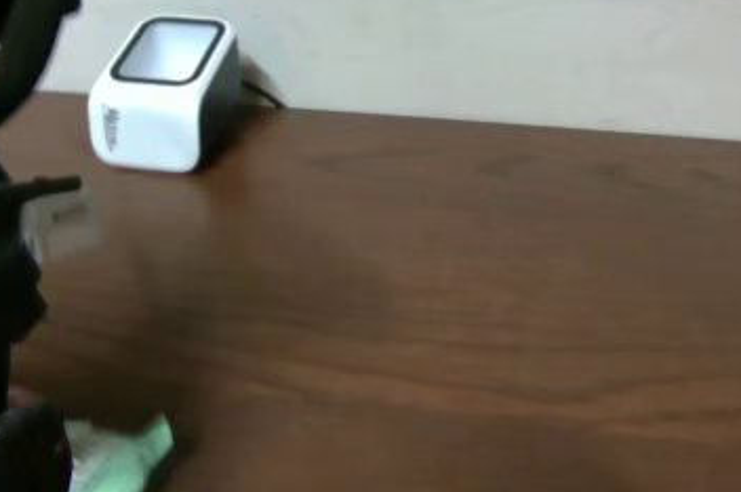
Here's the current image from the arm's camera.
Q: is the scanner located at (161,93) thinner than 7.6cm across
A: No.
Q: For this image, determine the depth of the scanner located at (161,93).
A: 48.4cm.
